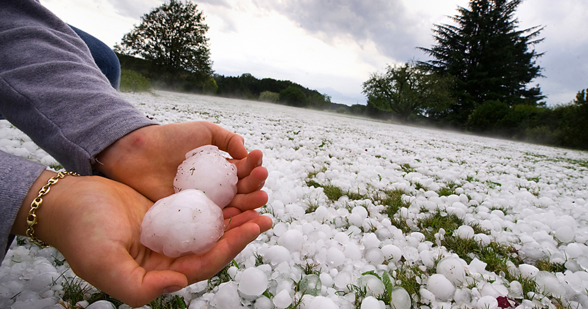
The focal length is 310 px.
### Is the gold chain bracelet nearer to the point the photo was taken from than pixel [23, 59]? Answer yes or no.
Yes

### Using depth, how far is the gold chain bracelet at [38, 204] from pixel [13, 79], in metres?
0.175 m

### how far away is pixel [188, 179] from the camera in this shot
(in metres)
0.364 m

### Is pixel [82, 228] less than 0.6 m out from the lens? Answer yes or no.
Yes

### Find the distance between pixel [13, 79] and the camera. (in metres)
0.343 m

